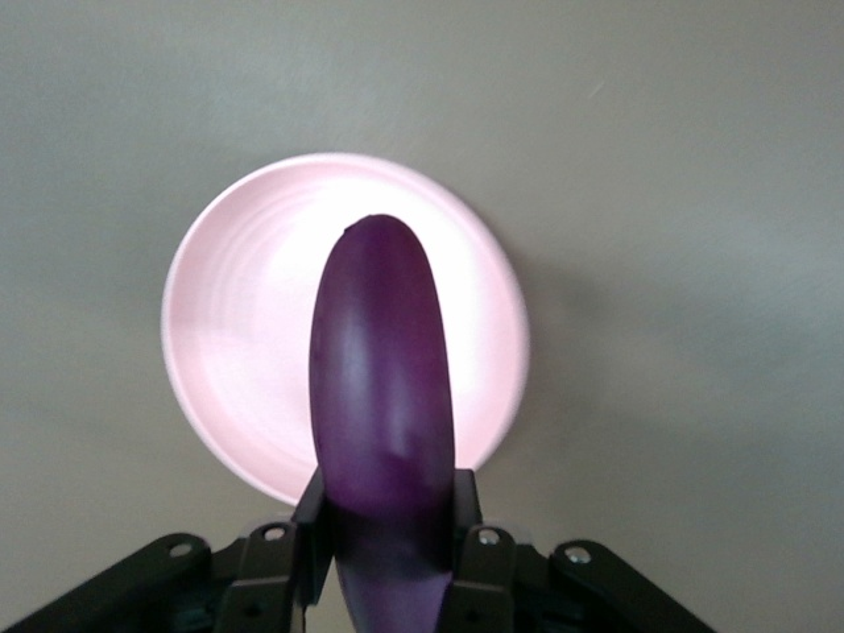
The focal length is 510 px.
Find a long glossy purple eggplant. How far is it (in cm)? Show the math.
Pixel: (379, 363)
Endpoints: (313, 429), (451, 420)
Apparent span = sqrt((451 - 313)**2 + (429 - 420)**2) = 138 px
Physical span ~ 3.6 cm
Depth = focal length * physical span / apparent span = 510 * 3.6 / 138 = 13.3 cm
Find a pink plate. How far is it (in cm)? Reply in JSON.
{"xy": [251, 257], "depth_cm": 28.1}
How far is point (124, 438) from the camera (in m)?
0.333
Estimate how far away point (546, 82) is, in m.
0.252
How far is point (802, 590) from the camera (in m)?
0.292
